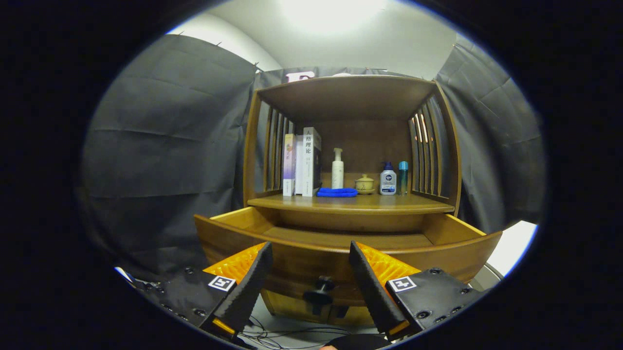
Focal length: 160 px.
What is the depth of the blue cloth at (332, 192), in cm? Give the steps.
True size ≈ 12.9 cm
Opposite edges: (318, 192), (357, 193)
Apparent size = √((357 - 318)² + (193 - 192)²) = 39 px
Depth = focal length × true size / apparent size = 160 × 12.9 / 39 = 52.9 cm
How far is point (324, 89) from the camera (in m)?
0.403
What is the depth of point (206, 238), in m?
0.230
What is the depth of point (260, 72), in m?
1.187
